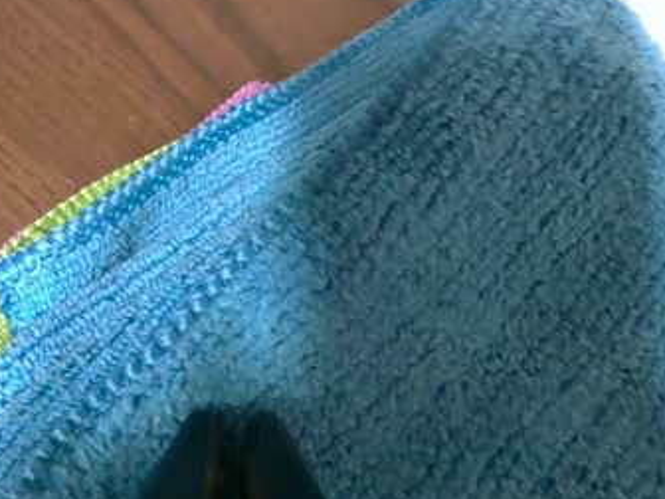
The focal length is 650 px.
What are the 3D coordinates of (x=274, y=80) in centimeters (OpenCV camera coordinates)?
(-2.2, -6.2, 23.3)

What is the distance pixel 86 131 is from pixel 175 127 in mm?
31

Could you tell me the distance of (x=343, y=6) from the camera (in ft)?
0.823

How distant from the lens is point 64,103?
8.10 inches

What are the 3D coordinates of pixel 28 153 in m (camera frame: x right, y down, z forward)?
(-0.100, -0.032, 0.199)

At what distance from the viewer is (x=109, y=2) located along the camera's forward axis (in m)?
0.218

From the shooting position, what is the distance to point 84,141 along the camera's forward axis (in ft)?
0.675

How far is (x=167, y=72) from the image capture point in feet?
0.724

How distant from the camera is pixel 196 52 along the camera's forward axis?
0.226 meters

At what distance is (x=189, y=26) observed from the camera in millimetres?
227

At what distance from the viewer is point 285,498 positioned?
0.068 meters

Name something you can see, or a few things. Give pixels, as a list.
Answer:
- fuzzy blue top cloth (483, 256)

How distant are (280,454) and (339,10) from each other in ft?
0.684
